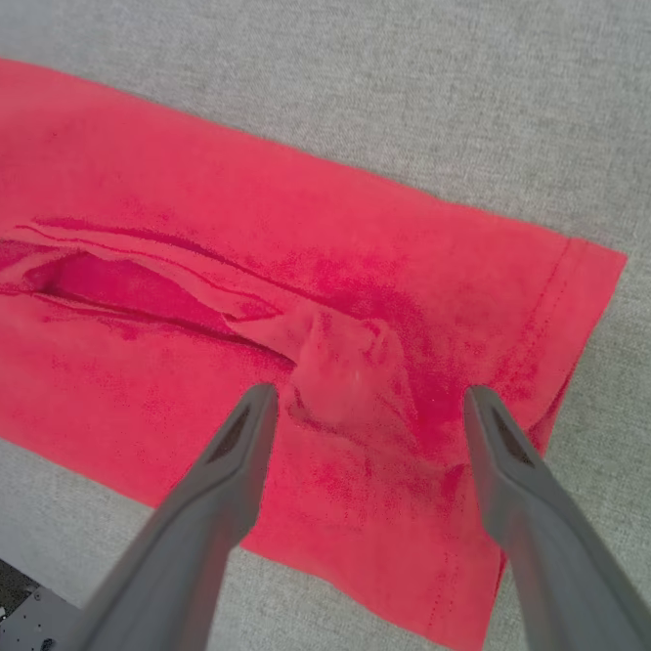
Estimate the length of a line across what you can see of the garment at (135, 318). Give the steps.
True size ≈ 14.9 cm
Opposite edges: (79, 471), (209, 122)
Size in the image = √((209 − 79)² + (471 − 122)²) = 372 px
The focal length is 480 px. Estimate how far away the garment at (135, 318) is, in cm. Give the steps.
Distance from the camera = focal length × true size ÷ size in the image = 480 × 14.9 ÷ 372 = 19.2 cm
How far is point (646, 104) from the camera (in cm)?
15.6
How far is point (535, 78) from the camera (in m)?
0.17
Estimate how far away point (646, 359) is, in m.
0.15
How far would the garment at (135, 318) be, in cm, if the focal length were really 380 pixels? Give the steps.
Distance from the camera = focal length × true size ÷ size in the image = 380 × 14.9 ÷ 372 = 15.2 cm
